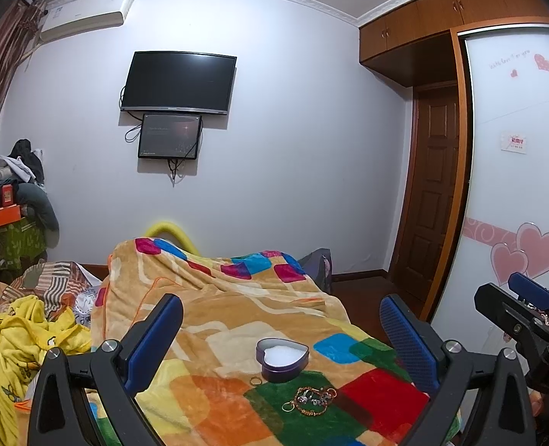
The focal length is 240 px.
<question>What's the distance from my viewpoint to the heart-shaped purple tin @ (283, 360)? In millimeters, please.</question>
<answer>Somewhere near 379 mm.</answer>
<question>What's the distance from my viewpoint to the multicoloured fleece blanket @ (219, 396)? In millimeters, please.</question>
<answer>Somewhere near 268 mm.</answer>
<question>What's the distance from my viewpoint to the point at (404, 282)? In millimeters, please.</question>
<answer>Somewhere near 1991 mm.</answer>
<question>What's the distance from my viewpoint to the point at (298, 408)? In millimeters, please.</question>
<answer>Somewhere near 276 mm.</answer>
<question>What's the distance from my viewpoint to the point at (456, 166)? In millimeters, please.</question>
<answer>Somewhere near 1464 mm.</answer>
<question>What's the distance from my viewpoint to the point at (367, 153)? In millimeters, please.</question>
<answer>Somewhere near 1891 mm.</answer>
